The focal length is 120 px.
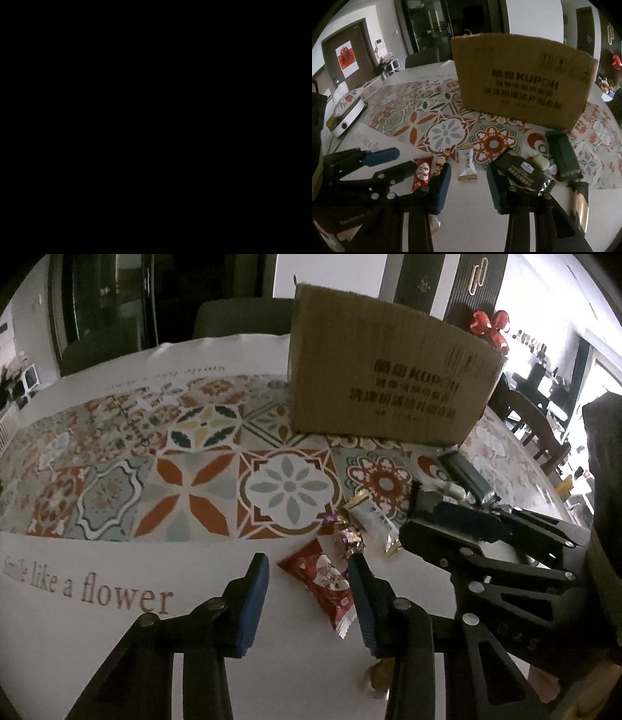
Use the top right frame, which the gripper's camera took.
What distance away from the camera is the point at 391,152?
14.4cm

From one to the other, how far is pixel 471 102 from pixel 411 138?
14.3 cm

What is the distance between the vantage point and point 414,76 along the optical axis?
550 mm

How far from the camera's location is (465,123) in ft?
0.749

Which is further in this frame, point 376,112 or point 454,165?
point 376,112

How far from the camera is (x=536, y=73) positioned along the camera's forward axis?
0.130m

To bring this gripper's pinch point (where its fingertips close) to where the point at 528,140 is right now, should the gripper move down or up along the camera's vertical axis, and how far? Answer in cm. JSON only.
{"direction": "up", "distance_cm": 2.5}

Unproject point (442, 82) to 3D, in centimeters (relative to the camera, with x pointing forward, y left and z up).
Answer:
(39.2, 9.4, 18.1)

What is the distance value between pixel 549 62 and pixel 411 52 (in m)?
2.077

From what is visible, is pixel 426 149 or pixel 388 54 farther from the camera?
pixel 388 54

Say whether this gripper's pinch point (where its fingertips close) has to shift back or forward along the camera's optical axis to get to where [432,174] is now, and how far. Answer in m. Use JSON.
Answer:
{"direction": "forward", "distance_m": 0.025}

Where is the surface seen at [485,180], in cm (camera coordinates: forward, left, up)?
(14.9, -2.1, -6.3)

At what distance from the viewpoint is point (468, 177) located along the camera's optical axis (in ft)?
0.489

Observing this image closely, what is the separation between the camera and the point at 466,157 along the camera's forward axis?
0.539 ft

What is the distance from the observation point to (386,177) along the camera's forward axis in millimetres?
86

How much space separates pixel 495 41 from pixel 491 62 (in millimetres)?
35

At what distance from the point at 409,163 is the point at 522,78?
18.5 cm

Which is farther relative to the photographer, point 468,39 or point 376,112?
point 376,112

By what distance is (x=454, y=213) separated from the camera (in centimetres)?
12.4

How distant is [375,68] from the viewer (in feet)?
4.791

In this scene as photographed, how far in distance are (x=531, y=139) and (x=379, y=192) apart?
0.212 meters

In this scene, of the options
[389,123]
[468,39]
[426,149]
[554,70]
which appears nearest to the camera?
[554,70]

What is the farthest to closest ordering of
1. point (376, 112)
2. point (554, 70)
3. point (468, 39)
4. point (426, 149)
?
point (376, 112) → point (426, 149) → point (468, 39) → point (554, 70)

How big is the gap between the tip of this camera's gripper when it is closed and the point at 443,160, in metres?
0.047

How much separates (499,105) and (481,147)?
8.2cm

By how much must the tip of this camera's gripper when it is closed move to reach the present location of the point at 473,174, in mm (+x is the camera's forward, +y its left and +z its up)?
(22, -5, -18)

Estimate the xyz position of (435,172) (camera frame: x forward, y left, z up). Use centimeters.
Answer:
(15.5, 4.6, -5.4)
